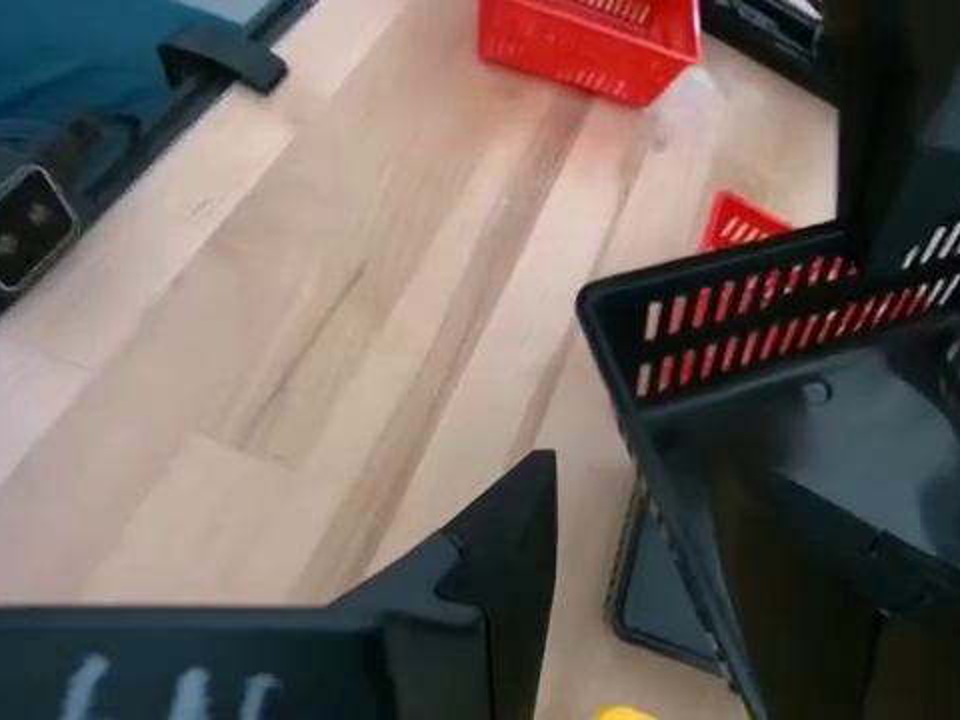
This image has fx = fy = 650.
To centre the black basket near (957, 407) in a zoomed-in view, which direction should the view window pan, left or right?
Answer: right
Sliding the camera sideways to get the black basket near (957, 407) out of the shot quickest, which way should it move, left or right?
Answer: left
